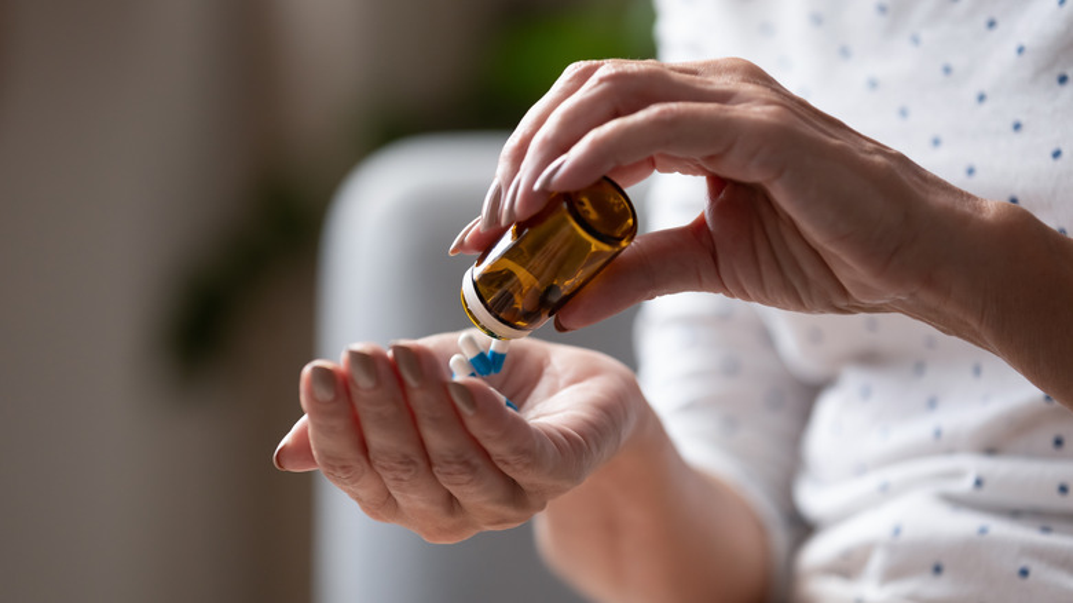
How far does the amber pill bottle at (548, 259) lie from the point of view of this shot? I need it in centimeters. Use a full sentence.
Answer:
The amber pill bottle at (548, 259) lies at roughly 43.0 cm from the camera.
How far does the spot at pixel (926, 274) lie from the point of view of this shot? I need it in centimeters. Use a full sentence.
Answer:
The spot at pixel (926, 274) lies at roughly 39.9 cm from the camera.
How far does the spot at pixel (890, 215) lie from the point of view of this shot? I need it in centimeters. Use a full sentence.
Answer:
The spot at pixel (890, 215) lies at roughly 39.0 cm from the camera.
